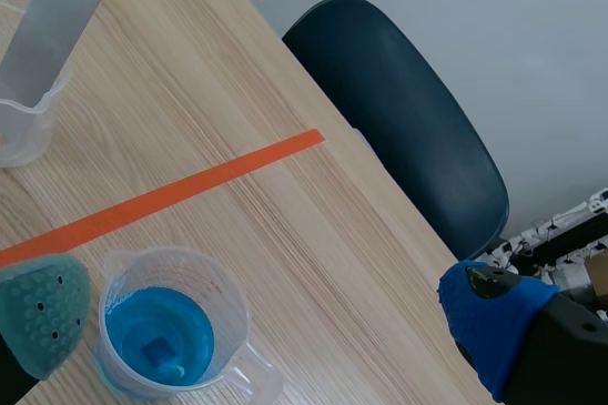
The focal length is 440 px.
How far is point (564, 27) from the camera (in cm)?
111.2
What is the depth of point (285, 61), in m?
0.58
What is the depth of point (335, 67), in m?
0.62
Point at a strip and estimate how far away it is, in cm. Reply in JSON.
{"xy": [67, 238], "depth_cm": 33.8}
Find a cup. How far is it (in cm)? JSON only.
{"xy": [190, 272], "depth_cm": 30.3}
